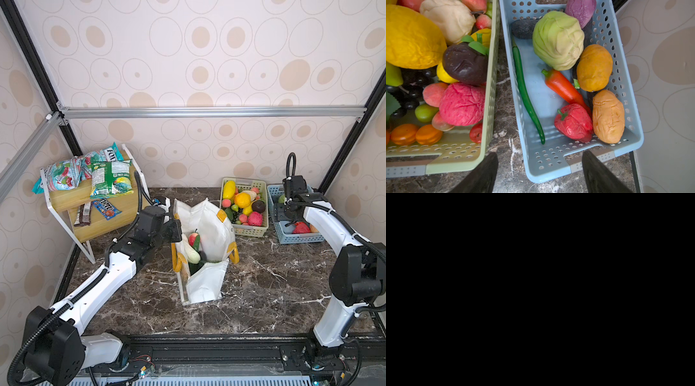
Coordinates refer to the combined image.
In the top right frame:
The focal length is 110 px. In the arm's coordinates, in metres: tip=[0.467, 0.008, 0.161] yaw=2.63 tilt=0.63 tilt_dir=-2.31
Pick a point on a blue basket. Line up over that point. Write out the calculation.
Blue basket: at (552, 173)
Going straight down, the gripper lands at: (528, 130)
Error right in the image ≈ 0.031 m
Error up in the image ≈ -0.047 m
Image right, in the arm's axes = (cos(yaw), sin(yaw)) = (cos(2.63), sin(2.63)) = (-0.872, 0.490)
Image up, in the arm's axes = (-sin(yaw), cos(yaw)) = (-0.490, -0.872)
Move = error right · image right + error up · image up = 0.031 · (-0.872, 0.490) + (-0.047) · (-0.490, -0.872) = (-0.004, 0.056) m
Target = tip + move = (0.467, 0.008) + (-0.004, 0.056) = (0.463, 0.064) m
Length of the move = √((-0.004)² + 0.056²) = 0.056 m
Already lined up (within 0.02 m)? 0.056 ≥ 0.02, so no
